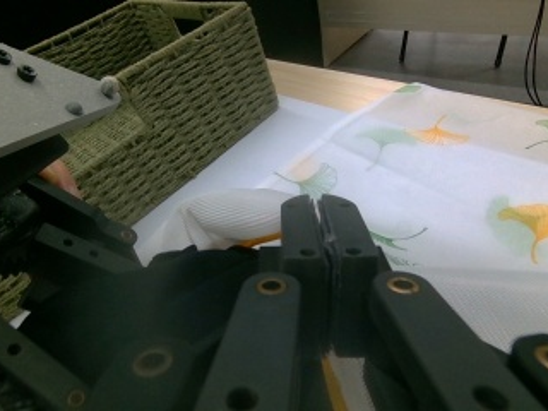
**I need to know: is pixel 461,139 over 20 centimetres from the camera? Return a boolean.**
True

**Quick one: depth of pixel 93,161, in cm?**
31.5 centimetres.

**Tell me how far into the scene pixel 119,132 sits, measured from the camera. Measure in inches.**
18.6 inches.

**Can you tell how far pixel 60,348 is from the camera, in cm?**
14.4 centimetres.

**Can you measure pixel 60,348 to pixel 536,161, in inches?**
12.8 inches.

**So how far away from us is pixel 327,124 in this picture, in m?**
0.387 metres.

